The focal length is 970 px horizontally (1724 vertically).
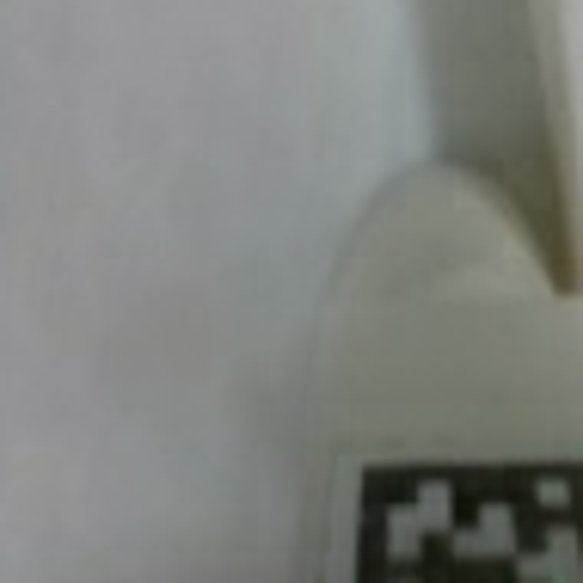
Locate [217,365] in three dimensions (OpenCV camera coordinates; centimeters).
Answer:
(-1.0, 0.6, 13.9)

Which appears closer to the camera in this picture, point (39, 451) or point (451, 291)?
point (451, 291)

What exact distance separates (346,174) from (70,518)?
0.049 metres

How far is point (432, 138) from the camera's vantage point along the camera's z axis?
131 mm

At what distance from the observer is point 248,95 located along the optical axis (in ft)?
0.433

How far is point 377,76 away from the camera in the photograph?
0.130 metres

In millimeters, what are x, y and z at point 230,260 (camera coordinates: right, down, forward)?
(-8, -2, 136)

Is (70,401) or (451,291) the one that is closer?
(451,291)

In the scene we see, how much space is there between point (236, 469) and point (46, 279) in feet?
0.097

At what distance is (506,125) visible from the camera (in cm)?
13.0

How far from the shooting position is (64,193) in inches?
5.35

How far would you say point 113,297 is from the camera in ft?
0.453

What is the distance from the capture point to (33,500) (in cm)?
14.4

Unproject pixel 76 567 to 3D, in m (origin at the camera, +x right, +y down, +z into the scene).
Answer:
(-0.031, 0.023, 0.145)

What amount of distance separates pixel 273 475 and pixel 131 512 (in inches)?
0.80

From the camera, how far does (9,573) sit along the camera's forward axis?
0.479ft

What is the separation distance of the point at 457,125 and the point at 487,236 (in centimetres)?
1.8

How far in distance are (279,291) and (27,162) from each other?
3.4 cm

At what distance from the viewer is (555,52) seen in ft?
0.357

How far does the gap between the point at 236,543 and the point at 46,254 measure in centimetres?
3.5
